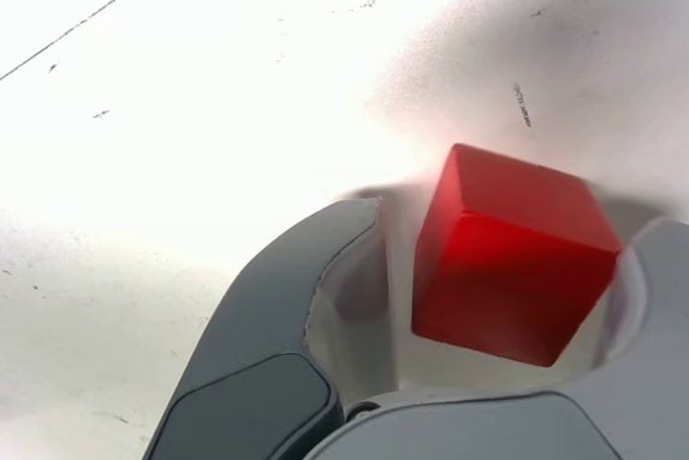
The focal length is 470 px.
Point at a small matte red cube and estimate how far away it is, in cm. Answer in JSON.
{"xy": [514, 254], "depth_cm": 10.2}
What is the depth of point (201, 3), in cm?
12.0
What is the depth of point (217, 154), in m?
0.143
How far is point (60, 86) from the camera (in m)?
0.135
